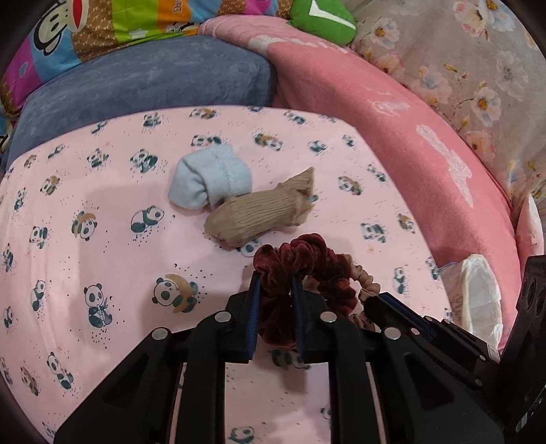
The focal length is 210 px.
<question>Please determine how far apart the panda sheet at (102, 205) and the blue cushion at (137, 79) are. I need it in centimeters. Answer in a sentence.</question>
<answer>The 3D distance between the panda sheet at (102, 205) and the blue cushion at (137, 79) comes to 31.8 centimeters.</answer>
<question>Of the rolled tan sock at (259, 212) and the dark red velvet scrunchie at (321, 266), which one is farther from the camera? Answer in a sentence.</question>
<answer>For the dark red velvet scrunchie at (321, 266) versus the rolled tan sock at (259, 212), the deeper object is the rolled tan sock.</answer>
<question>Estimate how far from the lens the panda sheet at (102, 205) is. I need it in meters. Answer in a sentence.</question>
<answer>The z-distance from the camera to the panda sheet at (102, 205) is 0.145 meters.</answer>
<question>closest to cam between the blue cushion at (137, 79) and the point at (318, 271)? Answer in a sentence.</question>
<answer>Out of the blue cushion at (137, 79) and the point at (318, 271), closest to the camera is the point at (318, 271).</answer>
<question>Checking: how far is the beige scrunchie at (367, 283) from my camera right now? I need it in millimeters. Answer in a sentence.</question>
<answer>Seen from the camera, the beige scrunchie at (367, 283) lies at a depth of 145 millimeters.</answer>
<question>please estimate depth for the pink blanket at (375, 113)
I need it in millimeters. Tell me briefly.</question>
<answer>The depth of the pink blanket at (375, 113) is 342 millimeters.</answer>
